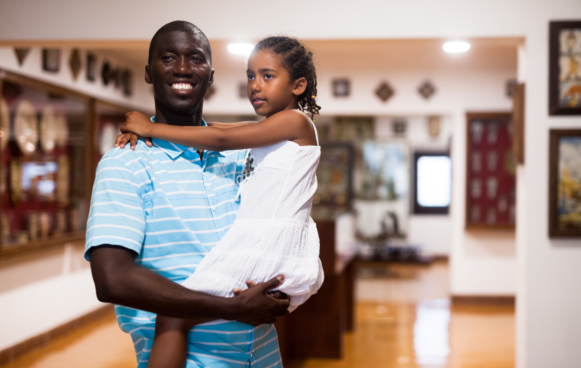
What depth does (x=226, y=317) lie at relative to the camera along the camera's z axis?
109 cm

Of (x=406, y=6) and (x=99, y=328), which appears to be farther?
(x=99, y=328)

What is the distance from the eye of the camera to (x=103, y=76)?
5453 mm

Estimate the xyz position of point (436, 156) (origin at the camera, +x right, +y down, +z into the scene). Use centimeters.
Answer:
(297, -56, 1013)

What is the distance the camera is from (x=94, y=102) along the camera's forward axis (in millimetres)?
5195

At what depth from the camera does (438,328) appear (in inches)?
204

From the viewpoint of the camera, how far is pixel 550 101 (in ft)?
9.85

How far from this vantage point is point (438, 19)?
3.04 meters

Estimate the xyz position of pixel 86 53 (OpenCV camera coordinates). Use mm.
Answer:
(-2096, -1343, 5113)

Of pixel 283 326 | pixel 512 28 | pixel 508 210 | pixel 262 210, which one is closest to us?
pixel 262 210

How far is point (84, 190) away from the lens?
5098 mm

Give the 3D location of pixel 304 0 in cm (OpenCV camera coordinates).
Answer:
(9, -115, 312)

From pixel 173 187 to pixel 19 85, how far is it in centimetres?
353

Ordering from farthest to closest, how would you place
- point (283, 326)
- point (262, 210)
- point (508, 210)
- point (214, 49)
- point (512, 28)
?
point (508, 210)
point (214, 49)
point (283, 326)
point (512, 28)
point (262, 210)

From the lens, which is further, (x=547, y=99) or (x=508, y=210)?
(x=508, y=210)

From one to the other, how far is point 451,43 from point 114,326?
418 cm

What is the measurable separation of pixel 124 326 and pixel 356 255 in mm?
4455

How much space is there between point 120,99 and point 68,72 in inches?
47.0

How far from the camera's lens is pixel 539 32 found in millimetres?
3014

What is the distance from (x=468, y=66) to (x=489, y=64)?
0.76 feet

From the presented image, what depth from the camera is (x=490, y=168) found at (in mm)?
6250

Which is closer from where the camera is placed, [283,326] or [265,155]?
[265,155]

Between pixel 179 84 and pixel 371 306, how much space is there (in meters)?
5.42
